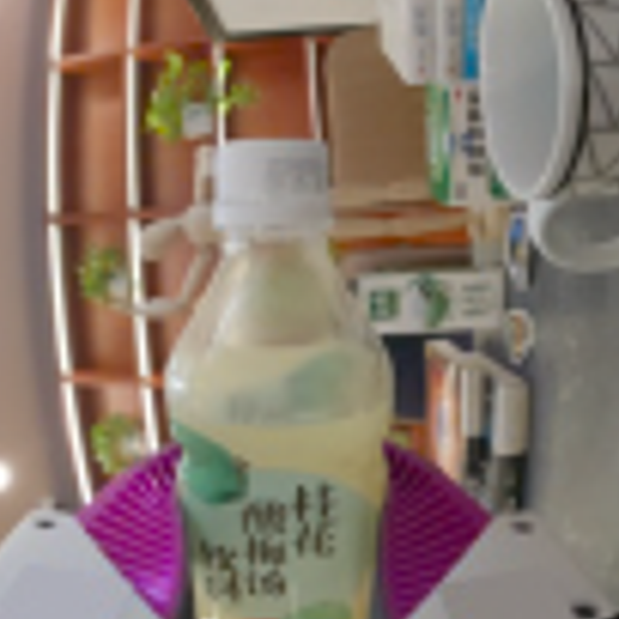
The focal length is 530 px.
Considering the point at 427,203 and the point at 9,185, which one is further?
the point at 9,185

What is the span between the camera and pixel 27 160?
2.310 meters

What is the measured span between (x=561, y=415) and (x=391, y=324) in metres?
0.172

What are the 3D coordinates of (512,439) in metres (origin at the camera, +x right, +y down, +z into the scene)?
(0.161, 0.108, 0.394)

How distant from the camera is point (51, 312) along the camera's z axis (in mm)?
2432

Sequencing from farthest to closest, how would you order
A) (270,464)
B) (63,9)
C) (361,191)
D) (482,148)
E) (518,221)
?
(63,9)
(361,191)
(518,221)
(482,148)
(270,464)

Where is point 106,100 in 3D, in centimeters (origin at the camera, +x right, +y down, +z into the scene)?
(-104.0, -104.4, 241.0)

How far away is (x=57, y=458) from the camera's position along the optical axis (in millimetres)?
2570

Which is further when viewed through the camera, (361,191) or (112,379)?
(112,379)

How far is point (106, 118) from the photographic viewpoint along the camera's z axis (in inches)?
95.52

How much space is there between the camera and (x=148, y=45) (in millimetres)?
2232

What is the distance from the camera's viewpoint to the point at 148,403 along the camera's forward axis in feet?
8.226

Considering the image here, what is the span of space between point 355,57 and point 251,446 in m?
1.069

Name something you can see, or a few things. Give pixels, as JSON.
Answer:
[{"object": "clear plastic bottle", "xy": [270, 373]}]

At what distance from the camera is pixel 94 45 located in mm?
2329

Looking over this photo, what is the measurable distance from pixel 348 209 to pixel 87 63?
2.397 m

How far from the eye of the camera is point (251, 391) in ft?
0.338

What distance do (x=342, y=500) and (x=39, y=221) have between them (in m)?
2.663
